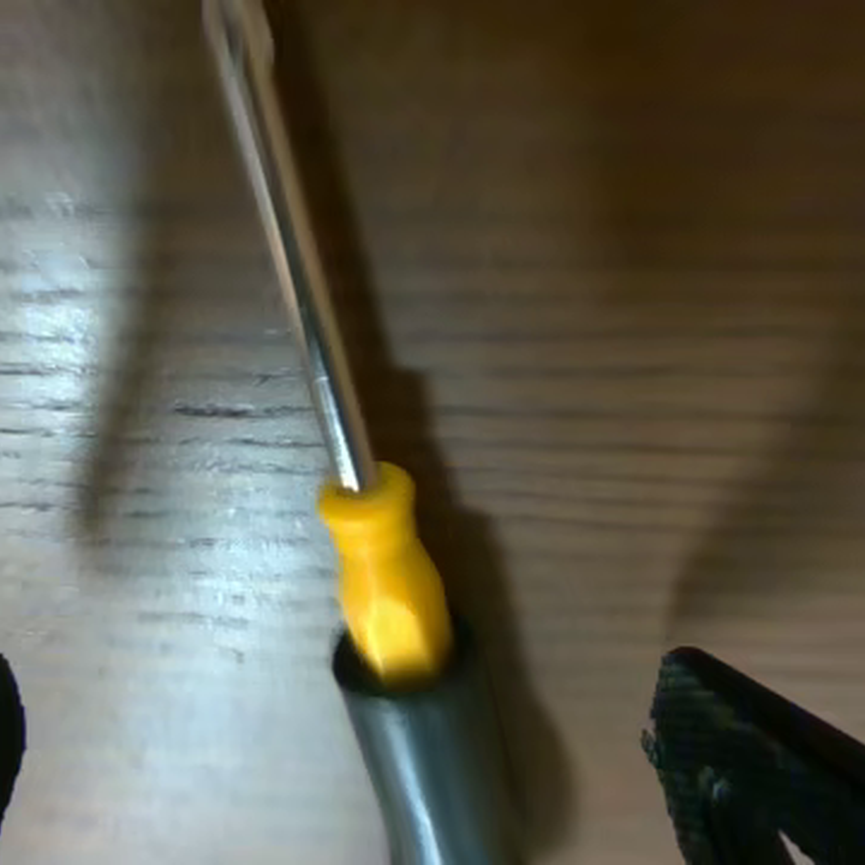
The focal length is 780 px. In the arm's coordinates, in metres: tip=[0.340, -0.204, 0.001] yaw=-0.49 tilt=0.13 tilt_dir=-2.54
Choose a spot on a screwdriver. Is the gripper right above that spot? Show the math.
Screwdriver: pixel (412, 681)
Where the gripper would land: (327, 632)
Error right in the picture ≈ 0.010 m
Error up in the picture ≈ 0.007 m (measured in the arm's xy plane; from this camera angle, the point appears below the landing spot)
Picture right, in the arm's axes = (cos(yaw), sin(yaw)) = (cos(-0.49), sin(-0.49)) = (0.882, -0.471)
Picture up, in the arm's axes = (-sin(yaw), cos(yaw)) = (0.471, 0.882)
Move = error right * picture right + error up * picture up = 0.010 * (0.882, -0.471) + 0.007 * (0.471, 0.882) = (0.012, 0.001) m
Target = tip + move = (0.340, -0.204) + (0.012, 0.001) = (0.352, -0.203) m
Distance to move = sqrt(0.012^2 + 0.001^2) = 0.012 m
Lined up (within 0.02 m)? 0.012 < 0.02, so yes
